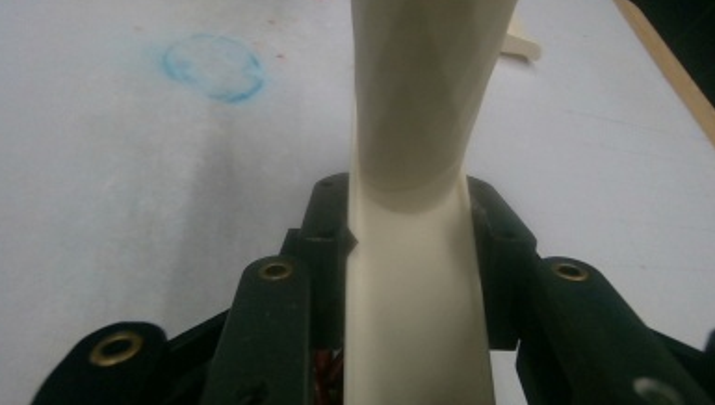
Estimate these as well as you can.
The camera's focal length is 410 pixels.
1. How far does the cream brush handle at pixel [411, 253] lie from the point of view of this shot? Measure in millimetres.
86 mm
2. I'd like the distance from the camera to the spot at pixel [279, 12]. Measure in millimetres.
242 mm
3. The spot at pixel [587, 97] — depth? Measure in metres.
0.306 m
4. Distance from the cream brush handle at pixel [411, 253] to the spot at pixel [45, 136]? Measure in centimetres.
15.4 cm
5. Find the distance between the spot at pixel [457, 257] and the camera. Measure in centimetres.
8.5 cm
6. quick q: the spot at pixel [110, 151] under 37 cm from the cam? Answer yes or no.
Yes
